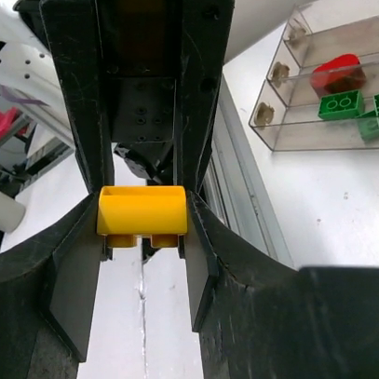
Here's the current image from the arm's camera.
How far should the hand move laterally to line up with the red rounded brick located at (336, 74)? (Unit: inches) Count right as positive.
+9.2
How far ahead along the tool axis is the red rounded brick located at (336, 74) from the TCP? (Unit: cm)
29.7
